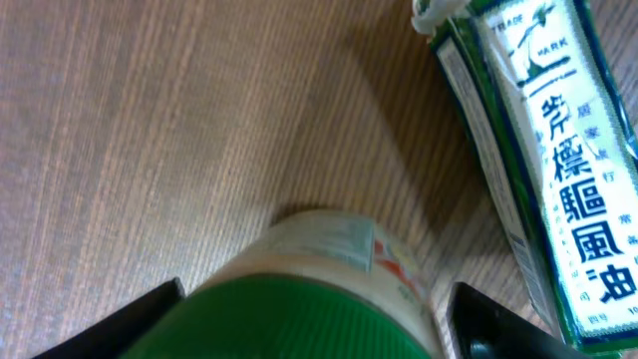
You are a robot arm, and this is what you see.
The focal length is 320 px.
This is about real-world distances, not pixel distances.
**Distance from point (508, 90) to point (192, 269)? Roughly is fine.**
roughly 0.13 m

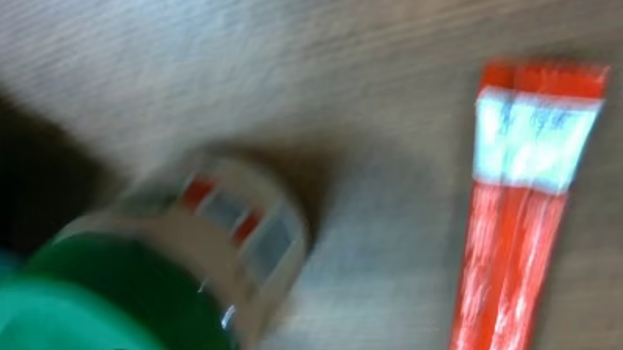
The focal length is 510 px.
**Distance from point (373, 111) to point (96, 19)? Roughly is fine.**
roughly 0.10 m

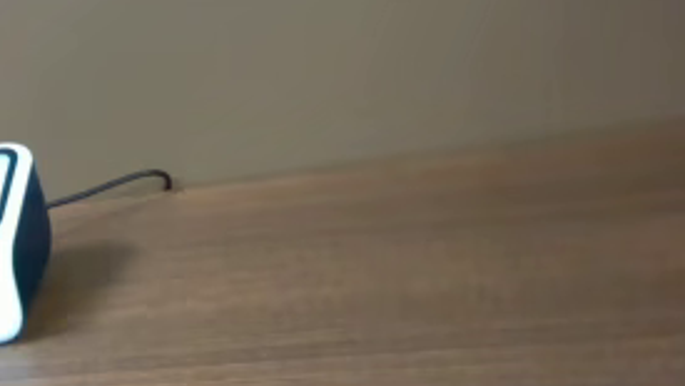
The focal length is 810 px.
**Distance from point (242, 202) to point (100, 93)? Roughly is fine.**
roughly 0.14 m

